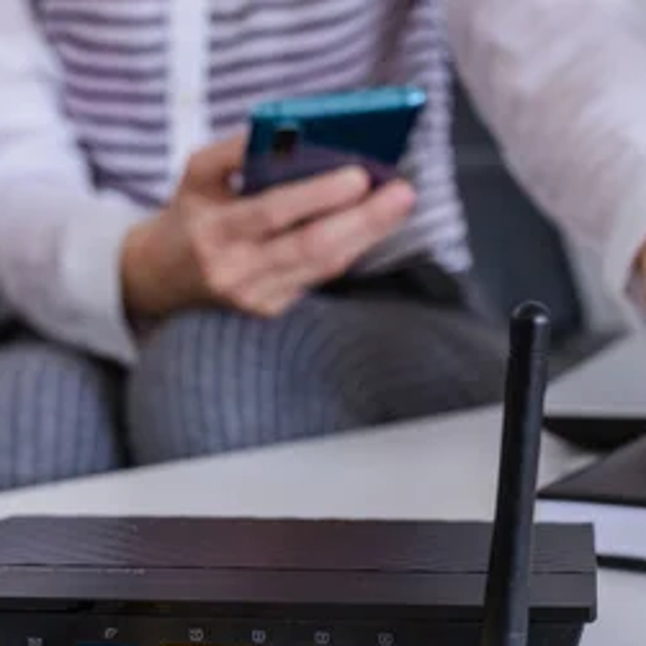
From this vantage point, how far off is the smartphone near (x=330, y=135) (centimeters)? Answer: The depth is 90.0 centimetres.
farther from camera: the spot at (x=384, y=166) than the spot at (x=410, y=608)? Yes or no? Answer: yes
Compute the depth of the black router near (x=220, y=598) in camera coordinates. Report lengths in centimeters. Answer: Looks like 55.8 centimetres.
Kindly provide the distance between the black router near (x=220, y=598) and the smartphone near (x=330, y=135). Report lengths in centimeters. Answer: approx 37.0 centimetres
If I'm looking through this camera, how far away is the spot at (x=238, y=19) (centimeters)? Answer: Looks like 110.5 centimetres.
Kindly provide the distance between the router antenna near (x=513, y=523) and the spot at (x=238, y=19). Report lengths in centimeters. Answer: I get 60.5 centimetres.
